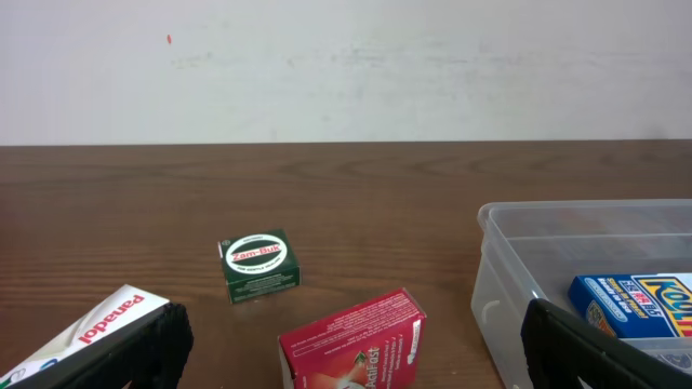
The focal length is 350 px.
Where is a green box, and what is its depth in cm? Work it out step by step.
Position in the image: (261, 266)
Edges: (224, 273), (294, 255)
Span in pixels = √((294 - 224)² + (273 - 255)²) = 72 px
True span ≈ 6.3 cm
Distance = focal length · true span / span in pixels = 350 · 6.3 / 72 = 30.6 cm
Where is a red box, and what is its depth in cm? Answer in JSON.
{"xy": [351, 351], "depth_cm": 19.5}
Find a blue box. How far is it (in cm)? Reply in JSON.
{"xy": [633, 304], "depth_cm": 27.4}
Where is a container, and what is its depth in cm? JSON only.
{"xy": [554, 241], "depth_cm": 28.7}
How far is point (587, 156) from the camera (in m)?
0.598
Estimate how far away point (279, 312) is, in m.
0.300
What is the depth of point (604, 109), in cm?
62.4
